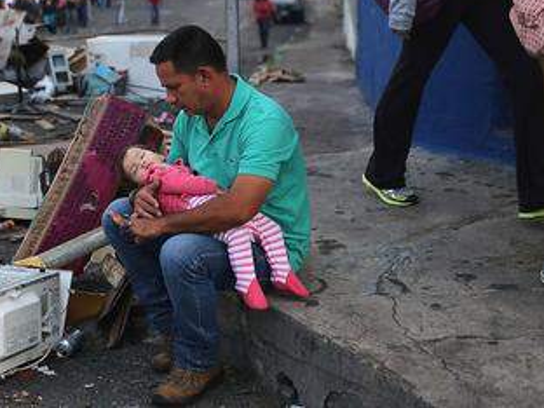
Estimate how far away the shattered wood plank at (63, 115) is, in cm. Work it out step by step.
Opposite edges: (41, 107), (80, 120)
True span: about 38.7 cm
Span in the image = sqrt((80 - 41)^2 + (120 - 107)^2) = 41 px
Focal length: about 1150 px
Depth = focal length * true span / span in the image = 1150 * 38.7 / 41 = 1085.5 cm
